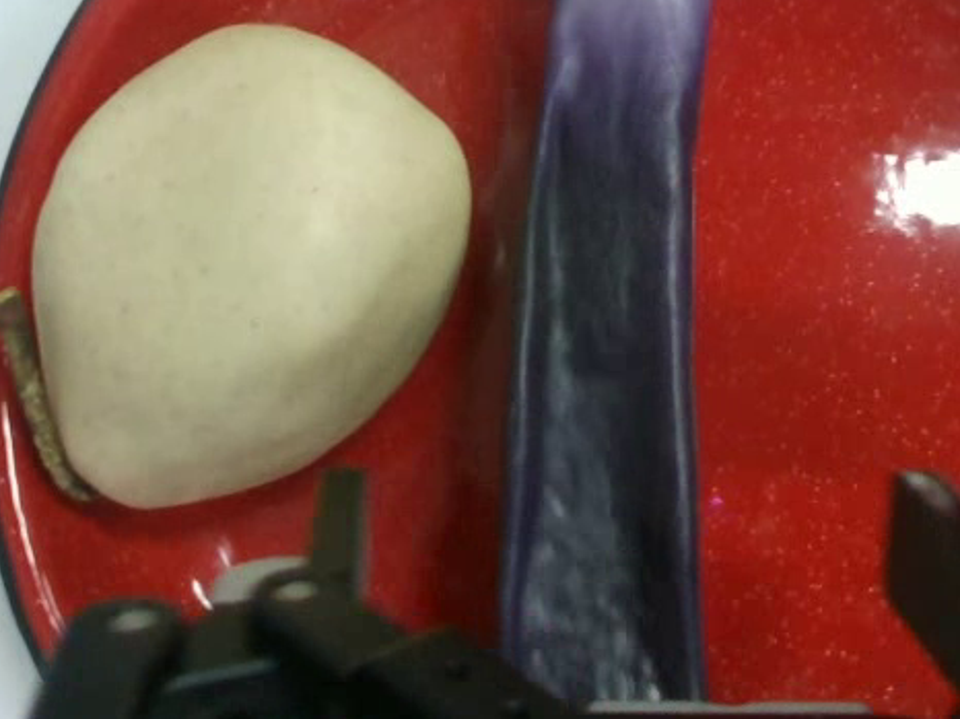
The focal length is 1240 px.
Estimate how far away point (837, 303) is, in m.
0.24
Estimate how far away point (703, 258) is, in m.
0.25
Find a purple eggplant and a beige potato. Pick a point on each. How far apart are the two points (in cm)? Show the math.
Purple eggplant: at (616, 289), depth ≈ 22.0 cm
Beige potato: at (246, 320), depth ≈ 20.1 cm
Gap in the image plane ≈ 6.3 cm
Depth gap = 22.0 - 20.1 = 1.9 cm
Distance = √(gap in the image plane² + depth gap²) = √(6.3² + 1.9²) = 6.6 cm
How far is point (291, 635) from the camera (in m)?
0.12
